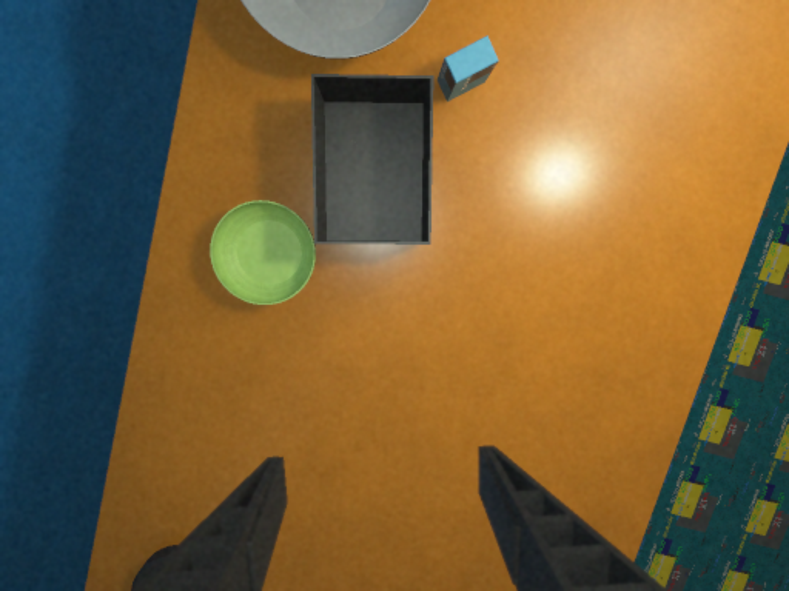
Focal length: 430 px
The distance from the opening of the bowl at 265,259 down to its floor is 2.3 cm.
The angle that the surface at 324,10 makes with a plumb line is 90°.
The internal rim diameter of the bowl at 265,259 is 9.2 cm.
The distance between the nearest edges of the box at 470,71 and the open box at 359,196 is 1.8 cm.
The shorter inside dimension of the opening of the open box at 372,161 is 9.3 cm.
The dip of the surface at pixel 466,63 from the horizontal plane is 0°.
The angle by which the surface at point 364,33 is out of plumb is 54°.
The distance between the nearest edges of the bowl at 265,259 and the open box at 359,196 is 0.6 cm.
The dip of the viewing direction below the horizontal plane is 82°.
